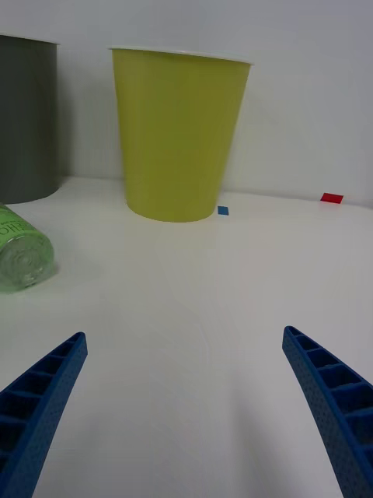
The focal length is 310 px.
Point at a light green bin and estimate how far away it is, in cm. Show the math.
Pixel: (176, 128)
Opposite edges: (168, 220), (181, 52)
Apparent size = √((181 − 168)² + (220 − 52)²) = 169 px
Real size ≈ 22.7 cm
Depth = focal length × real size / apparent size = 310 × 22.7 / 169 = 41.6 cm
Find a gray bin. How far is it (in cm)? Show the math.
Pixel: (27, 76)
Opposite edges: (29, 40), (29, 201)
Apparent size = 201 − 40 = 161 px
Real size ≈ 22.8 cm
Depth = focal length × real size / apparent size = 310 × 22.8 / 161 = 43.9 cm
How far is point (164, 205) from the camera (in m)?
0.471
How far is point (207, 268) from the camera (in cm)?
38.2
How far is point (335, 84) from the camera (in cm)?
53.2
